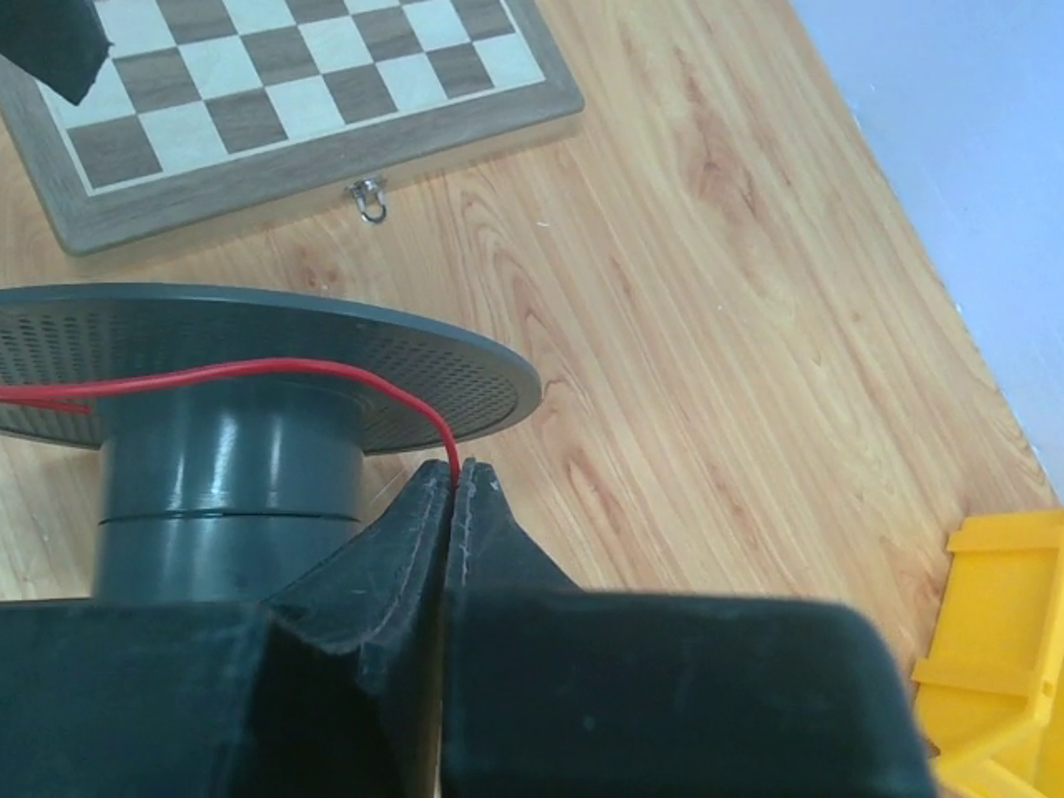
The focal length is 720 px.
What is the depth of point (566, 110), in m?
0.41
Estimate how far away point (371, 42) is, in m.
0.38
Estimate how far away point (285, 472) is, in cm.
17.5
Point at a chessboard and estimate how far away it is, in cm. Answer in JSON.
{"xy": [263, 100], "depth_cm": 34.8}
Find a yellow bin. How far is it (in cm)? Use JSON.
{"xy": [1053, 672], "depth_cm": 36.0}
